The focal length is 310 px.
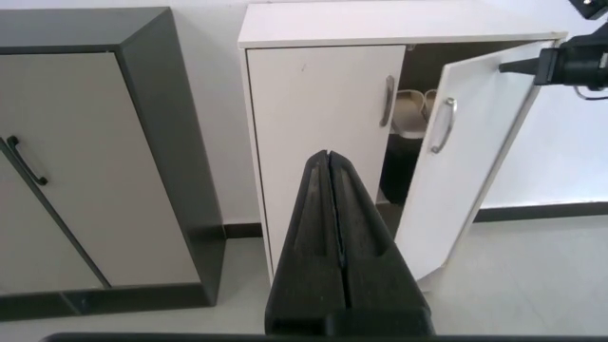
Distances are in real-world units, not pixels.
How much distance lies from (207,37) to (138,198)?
15.76 inches

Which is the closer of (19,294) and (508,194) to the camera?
(19,294)

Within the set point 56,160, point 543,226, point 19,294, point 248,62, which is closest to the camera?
point 248,62

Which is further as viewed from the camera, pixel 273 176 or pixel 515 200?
pixel 515 200

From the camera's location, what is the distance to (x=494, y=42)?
51.6cm

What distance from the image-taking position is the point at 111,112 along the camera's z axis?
0.526 meters

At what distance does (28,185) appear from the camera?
2.049 feet

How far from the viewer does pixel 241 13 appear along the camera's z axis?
2.333 feet

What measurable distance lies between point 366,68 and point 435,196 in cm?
30.2

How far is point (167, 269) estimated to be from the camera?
82.1cm

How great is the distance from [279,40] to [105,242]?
0.623 m

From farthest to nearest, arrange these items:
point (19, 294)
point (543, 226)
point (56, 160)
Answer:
point (543, 226)
point (19, 294)
point (56, 160)

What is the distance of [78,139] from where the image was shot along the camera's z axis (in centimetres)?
55.8

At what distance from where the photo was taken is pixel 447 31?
50.0 centimetres

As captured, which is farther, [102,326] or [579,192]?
[579,192]

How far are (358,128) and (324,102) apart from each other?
0.089 meters

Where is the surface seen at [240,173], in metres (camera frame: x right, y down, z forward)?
(-0.191, -0.005, 1.014)

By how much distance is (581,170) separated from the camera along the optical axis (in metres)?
1.132

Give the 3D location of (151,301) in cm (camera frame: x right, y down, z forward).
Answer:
(-45.0, 38.3, 95.3)

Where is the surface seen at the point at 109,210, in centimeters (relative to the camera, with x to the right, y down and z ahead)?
(-40.7, 7.6, 67.4)

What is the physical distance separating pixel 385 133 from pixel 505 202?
0.929 metres

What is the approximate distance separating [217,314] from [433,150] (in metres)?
0.810

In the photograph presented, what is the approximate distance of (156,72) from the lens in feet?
1.950
